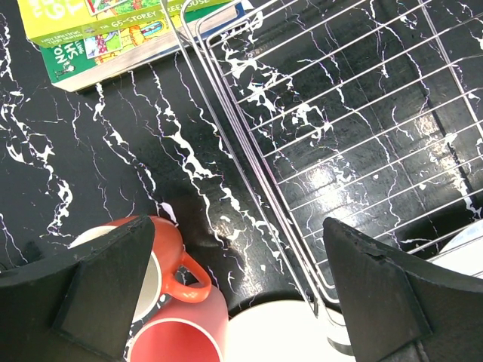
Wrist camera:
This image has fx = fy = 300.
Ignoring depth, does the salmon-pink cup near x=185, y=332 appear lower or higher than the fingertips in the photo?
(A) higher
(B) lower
(B)
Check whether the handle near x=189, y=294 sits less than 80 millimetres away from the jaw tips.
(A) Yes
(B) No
(B)
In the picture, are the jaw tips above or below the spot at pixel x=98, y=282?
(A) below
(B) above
(B)
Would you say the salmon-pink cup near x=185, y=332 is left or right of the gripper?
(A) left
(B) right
(A)
